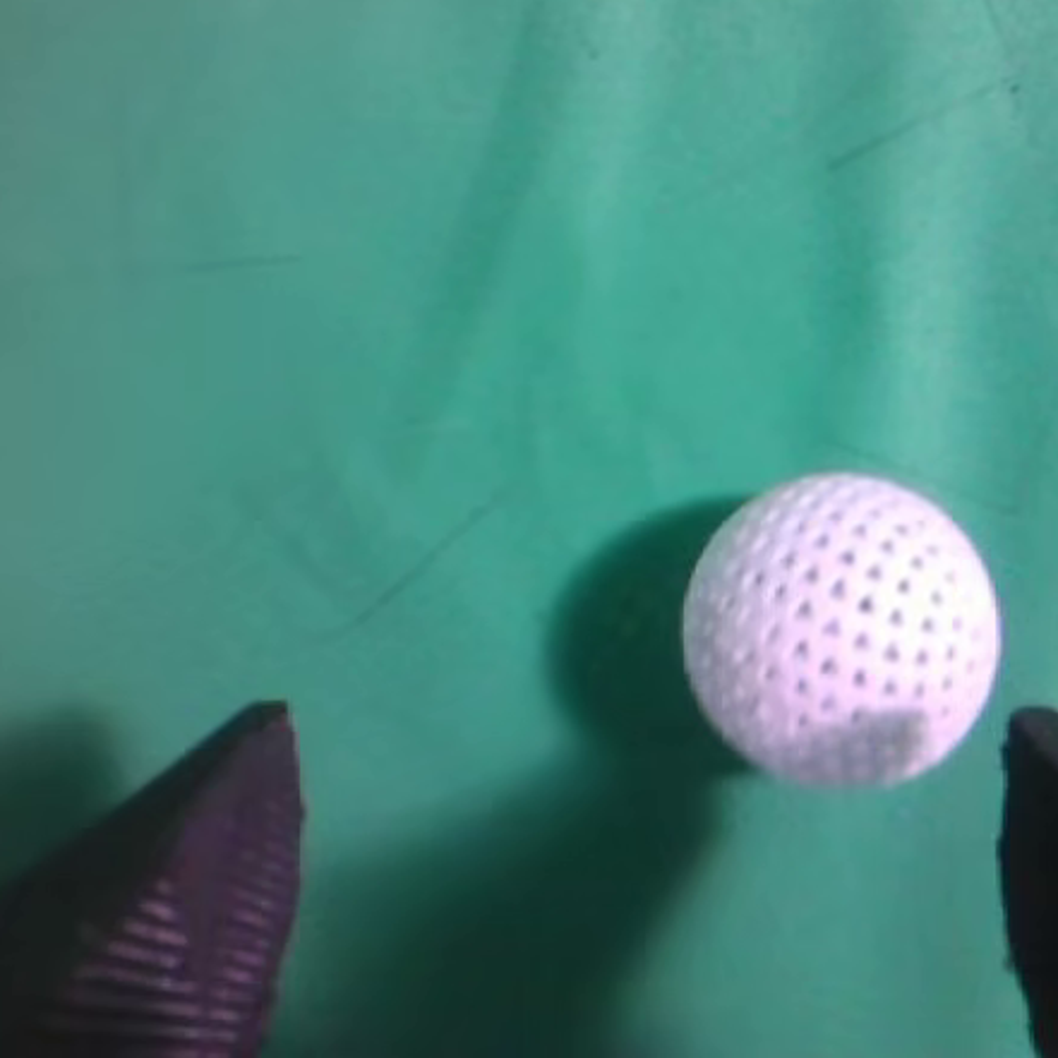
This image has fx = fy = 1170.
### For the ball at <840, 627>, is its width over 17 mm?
yes

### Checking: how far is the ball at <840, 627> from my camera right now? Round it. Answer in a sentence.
The ball at <840, 627> sits 0.14 m from the camera.

